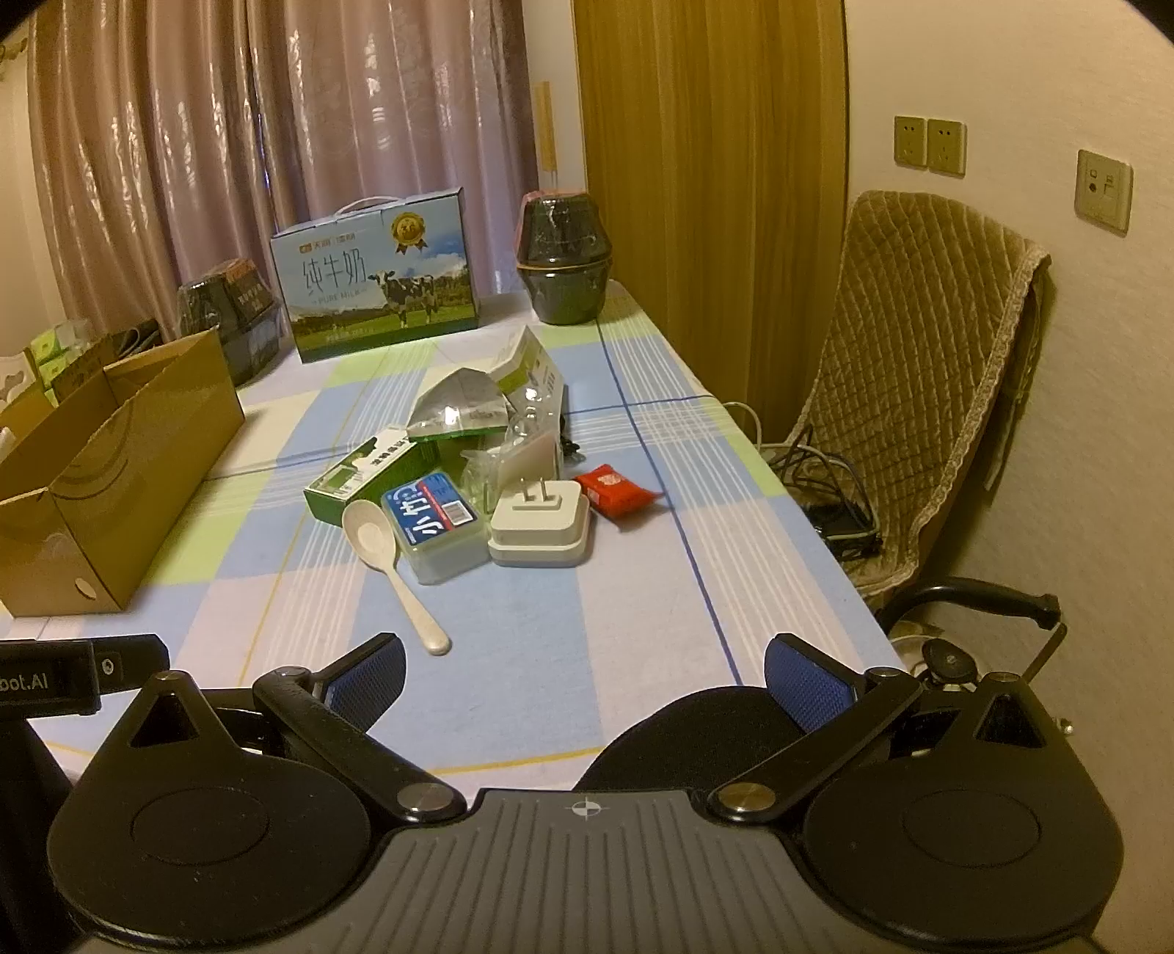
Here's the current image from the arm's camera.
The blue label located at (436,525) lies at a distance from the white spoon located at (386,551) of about 5.9 centimeters.
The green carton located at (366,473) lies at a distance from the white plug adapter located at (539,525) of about 16.6 centimeters.
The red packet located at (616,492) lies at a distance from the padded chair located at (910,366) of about 61.7 centimeters.
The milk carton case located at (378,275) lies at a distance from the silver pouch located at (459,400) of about 37.3 centimeters.
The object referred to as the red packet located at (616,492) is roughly 5.4 centimeters long.
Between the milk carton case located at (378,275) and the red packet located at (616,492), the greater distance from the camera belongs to the milk carton case.
